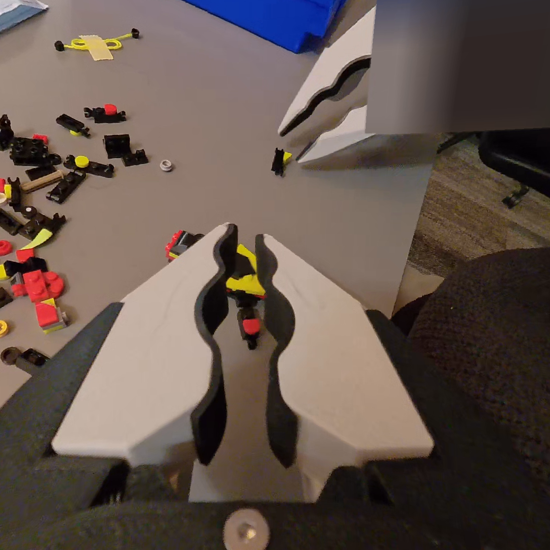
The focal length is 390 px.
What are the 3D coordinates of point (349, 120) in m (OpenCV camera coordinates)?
(0.049, -0.106, 0.265)

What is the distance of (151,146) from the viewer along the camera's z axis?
0.877ft

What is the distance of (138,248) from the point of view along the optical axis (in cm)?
22.1

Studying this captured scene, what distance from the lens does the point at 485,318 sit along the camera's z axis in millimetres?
231

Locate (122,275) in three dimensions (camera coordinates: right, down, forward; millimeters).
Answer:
(-85, 0, 209)

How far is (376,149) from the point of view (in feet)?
1.14

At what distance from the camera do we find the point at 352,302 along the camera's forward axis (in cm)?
9.9

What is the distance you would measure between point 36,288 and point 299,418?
165 millimetres

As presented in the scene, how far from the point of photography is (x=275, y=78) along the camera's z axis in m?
0.36

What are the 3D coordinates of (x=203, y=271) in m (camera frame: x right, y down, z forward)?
(-0.020, -0.001, 0.106)

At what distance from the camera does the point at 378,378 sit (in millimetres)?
78

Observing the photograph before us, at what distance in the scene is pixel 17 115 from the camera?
0.804 feet

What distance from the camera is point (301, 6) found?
359mm
